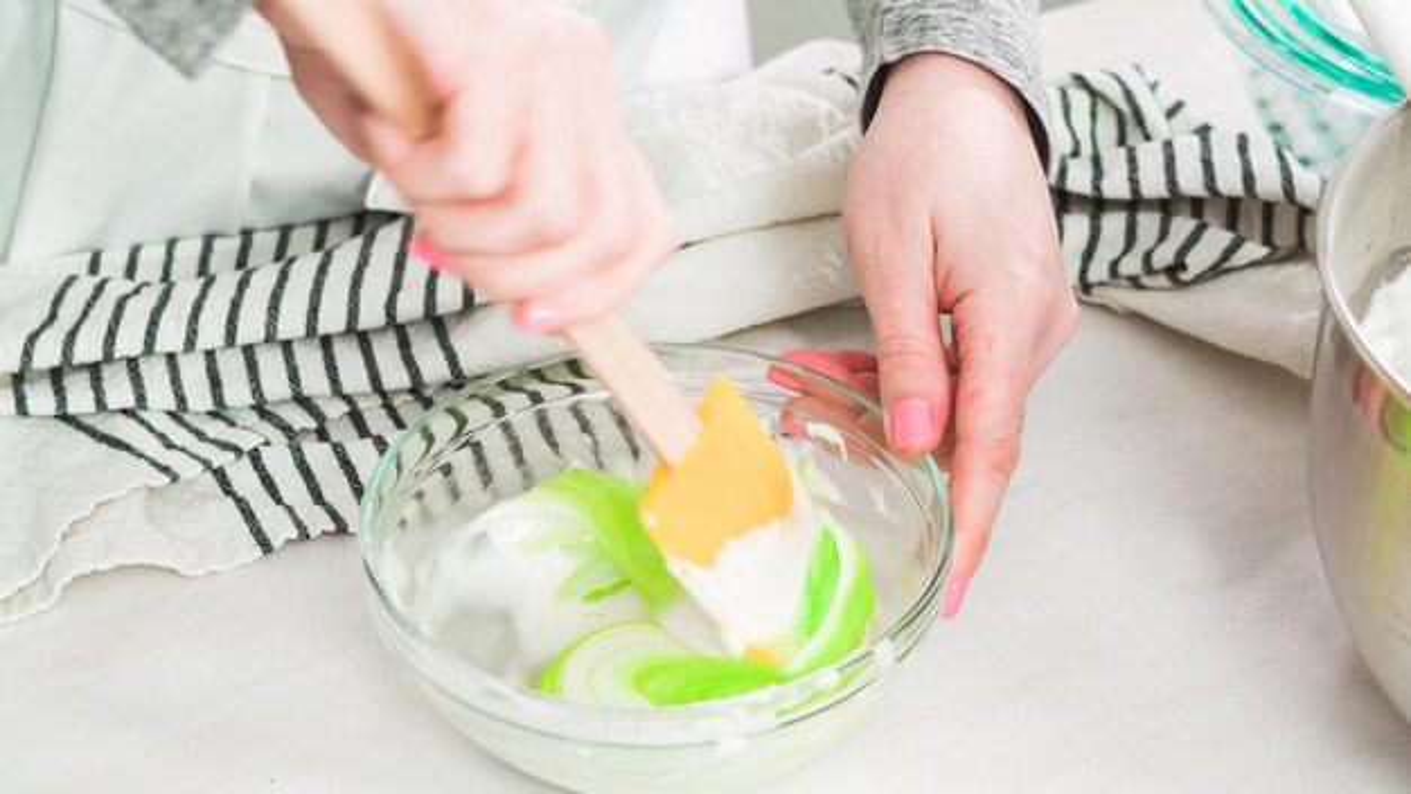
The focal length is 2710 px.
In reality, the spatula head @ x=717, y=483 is 5 cm wide.
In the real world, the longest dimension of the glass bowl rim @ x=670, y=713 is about 17 cm.
